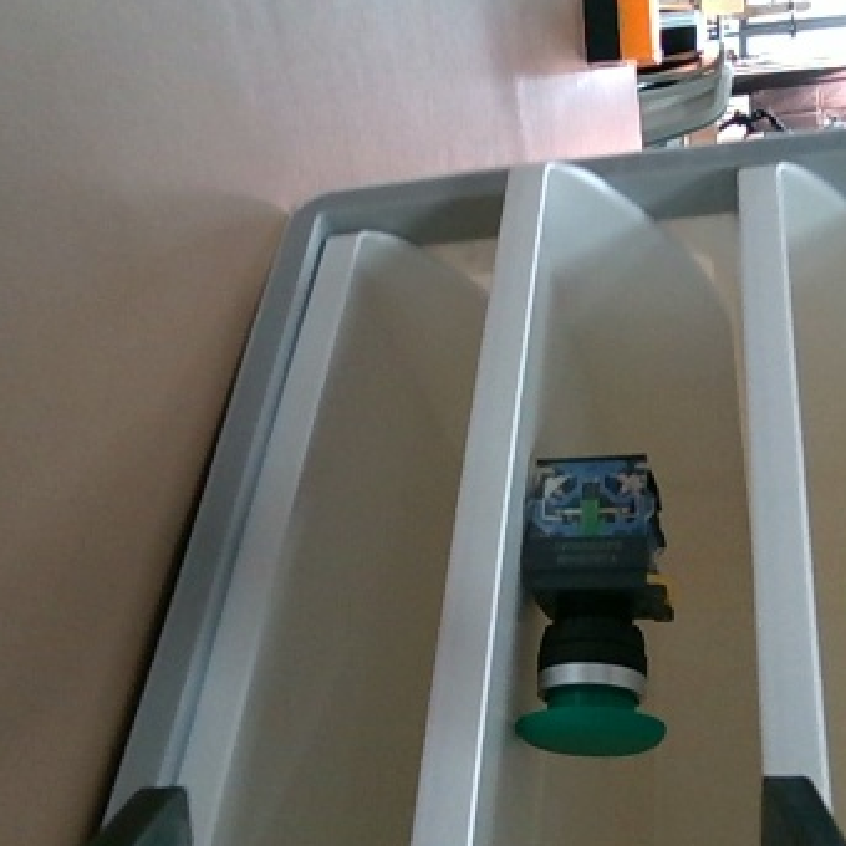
forward gap from the fingertips along the tool axis to the green-capped button seen at column 590, row 628:
8.2 centimeters
left-right and up-down from the gripper axis to the green-capped button seen at column 590, row 628:
2.2 centimeters to the right / 0.7 centimeters up
